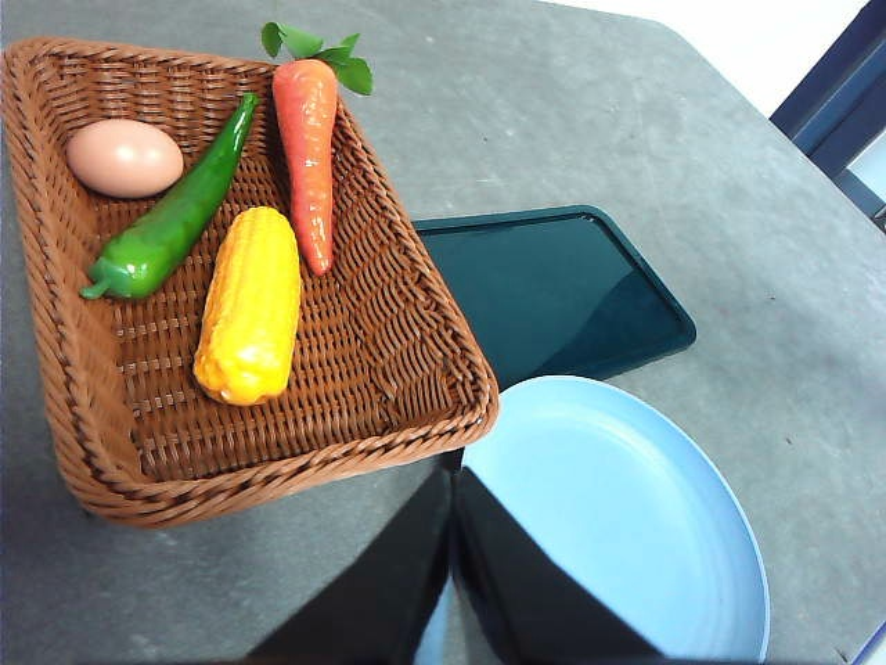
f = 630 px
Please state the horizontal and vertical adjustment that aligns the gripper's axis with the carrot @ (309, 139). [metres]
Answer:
In the gripper's frame, pointing the fingers straight at the carrot @ (309, 139) calls for a shift of 0.092 metres left and 0.047 metres up.
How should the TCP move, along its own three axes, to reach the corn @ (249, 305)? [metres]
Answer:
The TCP reaches the corn @ (249, 305) after a tool-frame translation of 0.100 metres left, 0.023 metres down and 0.186 metres forward.
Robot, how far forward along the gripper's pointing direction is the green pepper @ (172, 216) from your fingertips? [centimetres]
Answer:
Roughly 24.0 centimetres.
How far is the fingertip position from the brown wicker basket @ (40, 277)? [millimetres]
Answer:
Something like 233 millimetres.
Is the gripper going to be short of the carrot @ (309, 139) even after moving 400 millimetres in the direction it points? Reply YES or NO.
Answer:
NO
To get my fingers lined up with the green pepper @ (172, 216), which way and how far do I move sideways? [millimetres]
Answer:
Roughly 154 millimetres left for the green pepper @ (172, 216).
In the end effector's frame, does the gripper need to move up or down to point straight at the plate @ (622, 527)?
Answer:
In the gripper's frame, pointing straight at the plate @ (622, 527) requires the gripper to move down.
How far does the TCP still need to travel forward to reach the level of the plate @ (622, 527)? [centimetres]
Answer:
The plate @ (622, 527) is 21.6 centimetres ahead.
